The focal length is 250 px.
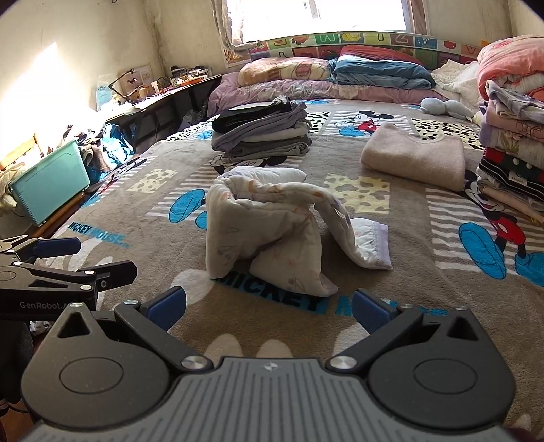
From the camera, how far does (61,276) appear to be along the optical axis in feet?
0.380

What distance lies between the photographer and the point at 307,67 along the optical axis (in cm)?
127.1

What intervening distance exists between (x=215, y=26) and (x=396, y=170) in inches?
78.52

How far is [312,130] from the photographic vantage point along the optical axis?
81.0cm

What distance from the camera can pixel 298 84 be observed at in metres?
1.279

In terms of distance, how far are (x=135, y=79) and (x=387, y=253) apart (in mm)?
2262

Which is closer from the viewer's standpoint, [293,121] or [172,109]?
[293,121]

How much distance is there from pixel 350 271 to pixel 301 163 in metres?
0.362

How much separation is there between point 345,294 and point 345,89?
1227mm

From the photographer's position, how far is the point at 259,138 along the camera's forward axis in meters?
0.674

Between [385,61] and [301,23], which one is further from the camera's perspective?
[301,23]

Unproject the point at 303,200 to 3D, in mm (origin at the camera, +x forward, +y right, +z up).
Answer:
(293, 40, 35)

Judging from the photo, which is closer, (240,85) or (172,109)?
(240,85)

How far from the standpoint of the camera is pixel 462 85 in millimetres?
840

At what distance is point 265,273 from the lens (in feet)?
1.126

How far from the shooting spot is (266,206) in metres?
0.277

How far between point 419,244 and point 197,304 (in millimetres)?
351

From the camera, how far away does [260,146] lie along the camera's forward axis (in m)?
0.688

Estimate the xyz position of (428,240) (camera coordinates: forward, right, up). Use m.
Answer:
(0.353, 0.258, -0.017)

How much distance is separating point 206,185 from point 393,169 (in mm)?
452

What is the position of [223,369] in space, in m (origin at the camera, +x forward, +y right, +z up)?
(0.054, -0.011, -0.034)

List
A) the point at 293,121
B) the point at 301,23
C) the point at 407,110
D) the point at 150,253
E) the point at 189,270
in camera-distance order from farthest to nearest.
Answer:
the point at 301,23 → the point at 407,110 → the point at 293,121 → the point at 150,253 → the point at 189,270

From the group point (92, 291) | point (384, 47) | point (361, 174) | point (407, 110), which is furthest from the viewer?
point (384, 47)
